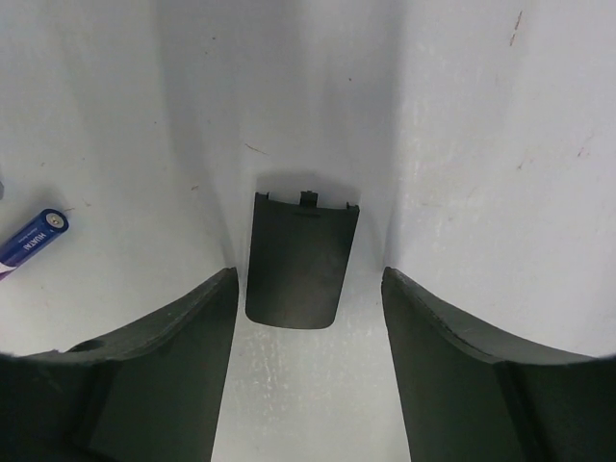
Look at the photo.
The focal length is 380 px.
The along-axis distance from the fingertips to the bright blue battery works out to 0.8 cm.
Relative to the end effector, the bright blue battery falls on the left.
